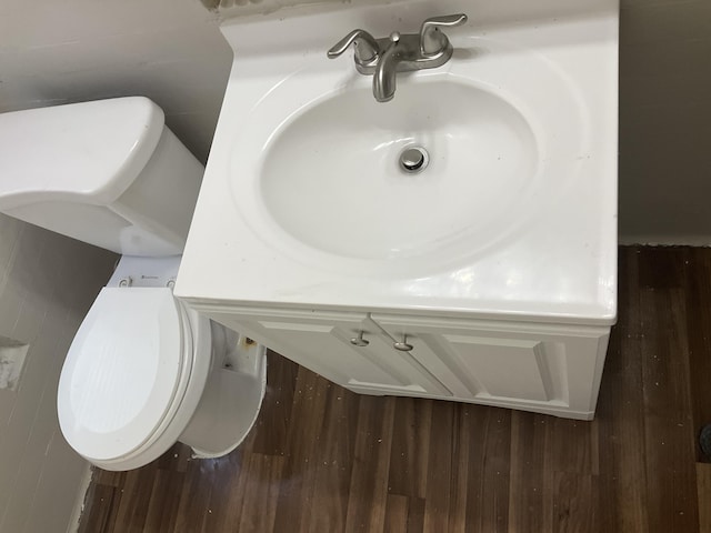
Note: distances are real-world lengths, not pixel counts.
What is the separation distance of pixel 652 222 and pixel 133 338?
1227 mm

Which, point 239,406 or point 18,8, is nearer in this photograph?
point 18,8

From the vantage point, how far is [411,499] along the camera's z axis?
59.9 inches

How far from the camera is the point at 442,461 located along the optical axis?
153 centimetres

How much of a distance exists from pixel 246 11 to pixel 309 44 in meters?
0.12

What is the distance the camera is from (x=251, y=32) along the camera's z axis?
1.05 m

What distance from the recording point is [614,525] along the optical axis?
137 cm

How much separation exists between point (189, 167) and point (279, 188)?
0.48 metres

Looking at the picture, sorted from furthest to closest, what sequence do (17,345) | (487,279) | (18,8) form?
1. (17,345)
2. (18,8)
3. (487,279)

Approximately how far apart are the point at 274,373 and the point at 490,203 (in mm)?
1020

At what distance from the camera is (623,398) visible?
145cm

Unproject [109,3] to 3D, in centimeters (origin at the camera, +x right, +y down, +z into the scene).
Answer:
(-43, -46, 110)

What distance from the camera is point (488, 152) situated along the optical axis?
0.95 m

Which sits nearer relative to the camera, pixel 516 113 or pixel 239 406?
pixel 516 113

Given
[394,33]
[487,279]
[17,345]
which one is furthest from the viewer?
[17,345]

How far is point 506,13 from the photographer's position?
922 millimetres

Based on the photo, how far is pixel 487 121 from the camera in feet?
3.12

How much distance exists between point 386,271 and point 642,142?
69cm

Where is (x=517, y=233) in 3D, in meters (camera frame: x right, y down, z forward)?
(0.20, -0.04, 0.78)

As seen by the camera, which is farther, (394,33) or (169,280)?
(169,280)

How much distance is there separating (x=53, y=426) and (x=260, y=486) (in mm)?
591

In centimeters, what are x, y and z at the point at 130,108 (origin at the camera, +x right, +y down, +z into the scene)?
(-44, -31, 122)

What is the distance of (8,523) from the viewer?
61.4 inches
